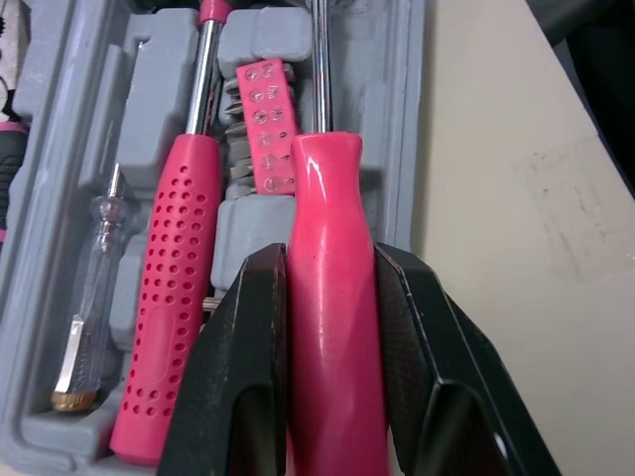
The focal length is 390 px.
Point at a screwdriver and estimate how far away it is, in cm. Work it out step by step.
Location: (180, 252)
Edges: (150, 226), (214, 238)
Size in the image = √((214 − 150)² + (238 − 226)²) = 65 px
Physical size ≈ 1.8 cm
Distance from the camera = focal length × physical size ÷ size in the image = 390 × 1.8 ÷ 65 = 10.8 cm
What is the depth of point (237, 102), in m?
0.127
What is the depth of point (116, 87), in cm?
13.2
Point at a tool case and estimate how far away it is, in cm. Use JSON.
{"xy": [102, 99], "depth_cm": 12.9}
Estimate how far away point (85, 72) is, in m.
0.126
